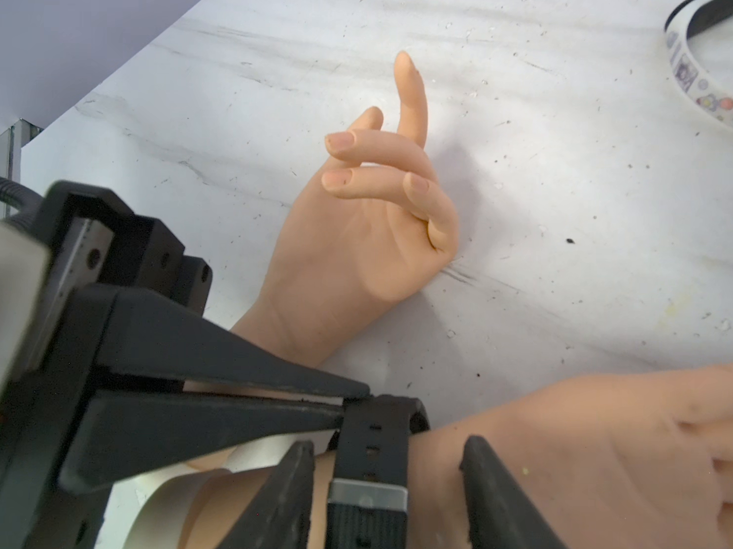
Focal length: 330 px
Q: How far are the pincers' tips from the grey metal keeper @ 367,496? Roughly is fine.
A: About 1 cm.
